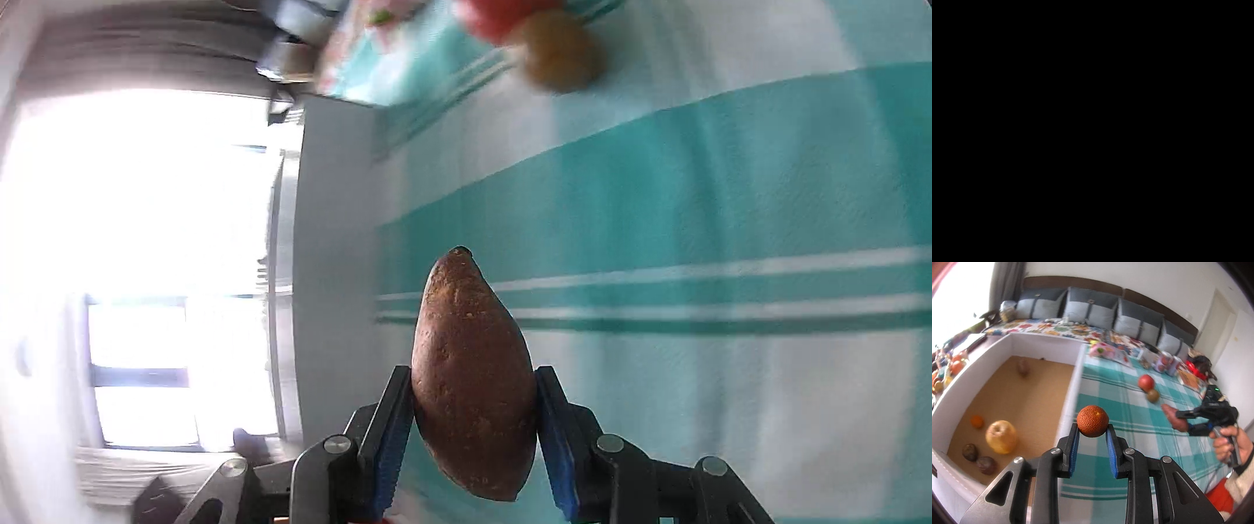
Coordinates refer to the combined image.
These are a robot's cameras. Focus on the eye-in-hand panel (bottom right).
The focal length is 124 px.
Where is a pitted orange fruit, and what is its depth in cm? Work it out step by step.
Pixel: (1092, 420)
Edge pixels: (1085, 406), (1100, 436)
Size in the image = sqrt((1100 - 1085)^2 + (436 - 406)^2) = 34 px
True size: about 3.0 cm
Distance from the camera = focal length * true size / size in the image = 124 * 3.0 / 34 = 10.9 cm
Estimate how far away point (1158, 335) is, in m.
1.275
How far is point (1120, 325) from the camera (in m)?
1.194
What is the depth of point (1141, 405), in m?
0.389
